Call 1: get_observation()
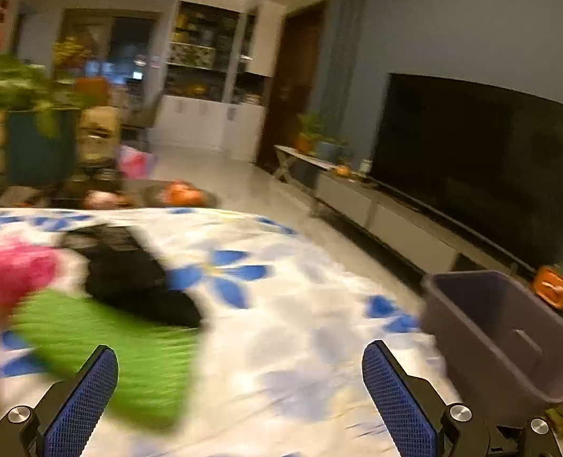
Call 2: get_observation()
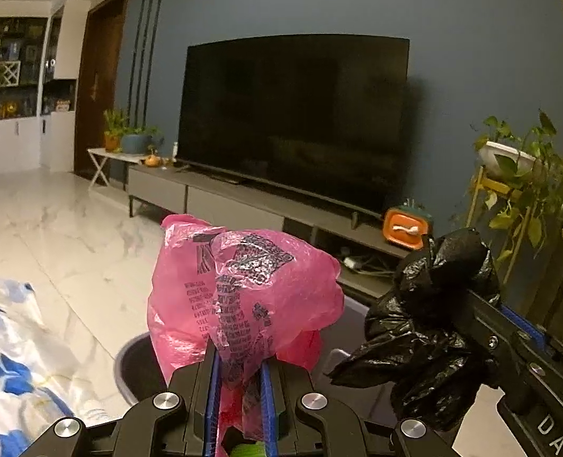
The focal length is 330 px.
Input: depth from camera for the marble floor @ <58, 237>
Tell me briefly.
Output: About 1.71 m from the camera.
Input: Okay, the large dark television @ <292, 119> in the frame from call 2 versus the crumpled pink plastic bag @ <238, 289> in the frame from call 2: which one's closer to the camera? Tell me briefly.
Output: The crumpled pink plastic bag is closest.
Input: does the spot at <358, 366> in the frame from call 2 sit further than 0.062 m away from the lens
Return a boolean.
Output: true
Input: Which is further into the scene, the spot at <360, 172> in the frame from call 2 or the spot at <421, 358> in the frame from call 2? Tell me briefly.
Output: The spot at <360, 172> in the frame from call 2 is more distant.
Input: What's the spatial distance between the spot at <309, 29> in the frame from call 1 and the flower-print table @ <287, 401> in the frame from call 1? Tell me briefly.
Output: roughly 4.21 m
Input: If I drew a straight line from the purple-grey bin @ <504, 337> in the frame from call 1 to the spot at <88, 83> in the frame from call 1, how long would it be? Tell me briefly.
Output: Somewhere around 3.32 m.
